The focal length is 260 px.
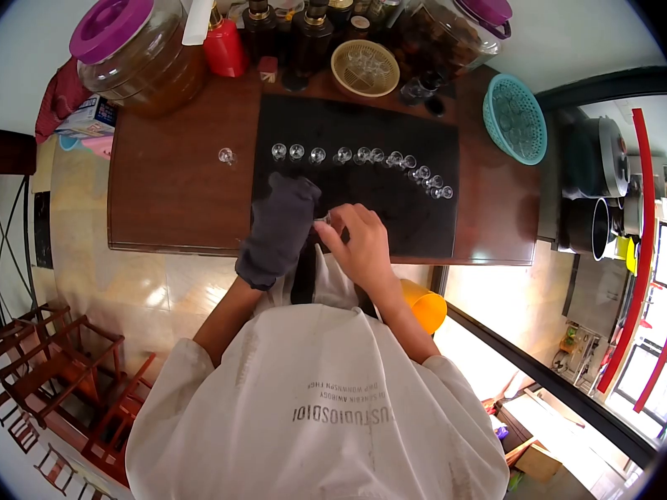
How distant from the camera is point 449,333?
5.078 feet

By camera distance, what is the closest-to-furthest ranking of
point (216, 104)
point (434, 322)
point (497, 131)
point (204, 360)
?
point (204, 360) < point (216, 104) < point (497, 131) < point (434, 322)

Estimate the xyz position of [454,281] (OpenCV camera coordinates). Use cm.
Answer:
(85.5, 22.4, 167.0)

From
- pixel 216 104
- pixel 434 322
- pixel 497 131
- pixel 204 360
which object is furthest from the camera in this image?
pixel 434 322

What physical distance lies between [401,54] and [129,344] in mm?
1985

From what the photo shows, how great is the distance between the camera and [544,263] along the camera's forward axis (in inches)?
64.45

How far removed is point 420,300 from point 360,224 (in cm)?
105.5

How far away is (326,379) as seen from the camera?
0.778 ft

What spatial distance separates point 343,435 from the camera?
0.18 meters

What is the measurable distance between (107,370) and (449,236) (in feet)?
6.65

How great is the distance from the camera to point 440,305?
1202mm

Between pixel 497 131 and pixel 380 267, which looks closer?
pixel 380 267

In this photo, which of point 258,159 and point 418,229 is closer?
point 258,159

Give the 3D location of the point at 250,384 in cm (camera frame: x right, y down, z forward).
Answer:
(-8.0, 13.3, 21.9)

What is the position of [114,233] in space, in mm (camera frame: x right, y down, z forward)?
(-564, -43, 483)

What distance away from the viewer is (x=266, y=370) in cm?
24.2

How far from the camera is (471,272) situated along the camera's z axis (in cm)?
165.0

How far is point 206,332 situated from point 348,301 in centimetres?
21.7

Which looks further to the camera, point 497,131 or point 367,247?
point 497,131

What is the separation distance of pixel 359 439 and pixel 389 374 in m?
0.10

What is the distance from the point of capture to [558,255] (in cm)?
160.8

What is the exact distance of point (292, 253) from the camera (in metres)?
0.30

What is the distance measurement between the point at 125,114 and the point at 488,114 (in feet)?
3.24
